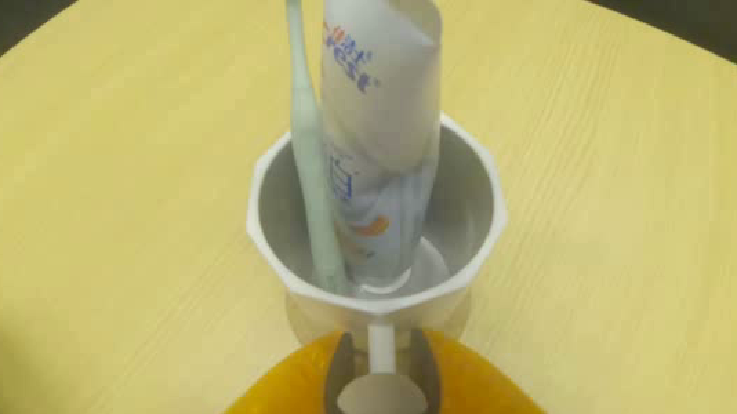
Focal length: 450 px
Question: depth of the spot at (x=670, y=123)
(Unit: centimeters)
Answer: 27.2 centimeters.

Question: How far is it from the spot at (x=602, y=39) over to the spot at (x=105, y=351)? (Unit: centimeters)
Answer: 44.4 centimeters.

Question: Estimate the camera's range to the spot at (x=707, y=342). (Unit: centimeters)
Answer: 18.7 centimeters.

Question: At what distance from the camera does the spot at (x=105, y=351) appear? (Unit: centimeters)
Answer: 20.9 centimeters.

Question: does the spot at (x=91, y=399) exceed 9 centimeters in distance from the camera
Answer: Yes.

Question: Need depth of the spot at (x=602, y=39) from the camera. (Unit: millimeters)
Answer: 328 millimeters.

